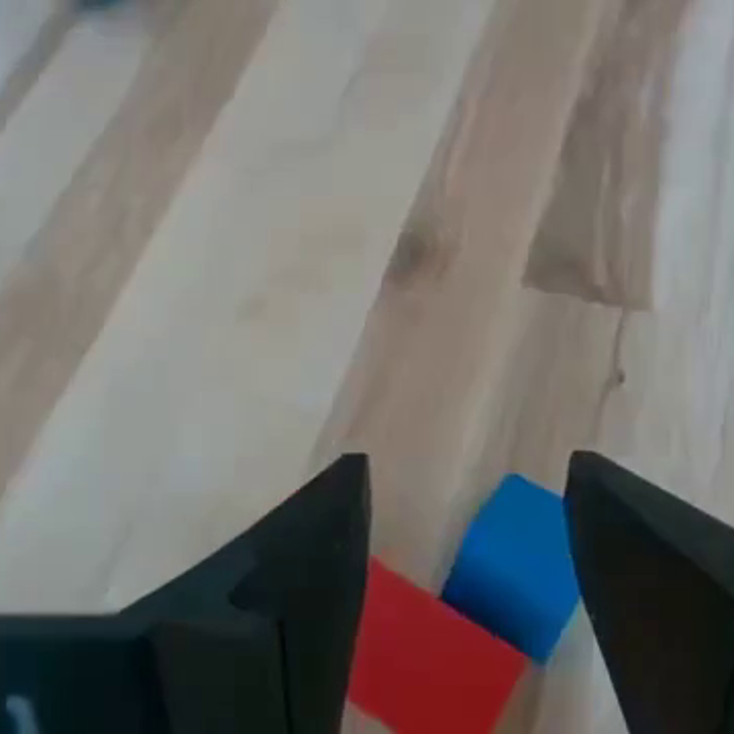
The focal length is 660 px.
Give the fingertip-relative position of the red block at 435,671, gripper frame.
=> The fingertips will meet the red block at 435,671 after a gripper-frame move of 4 mm to the left, 61 mm down and 21 mm forward.
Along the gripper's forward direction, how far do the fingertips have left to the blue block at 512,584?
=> Counting only the direction the gripper points, the blue block at 512,584 is ahead of the jaw tips by 35 mm.
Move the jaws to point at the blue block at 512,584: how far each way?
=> The gripper is lined up with the blue block at 512,584 once it moves 14 mm to the right and 48 mm down.
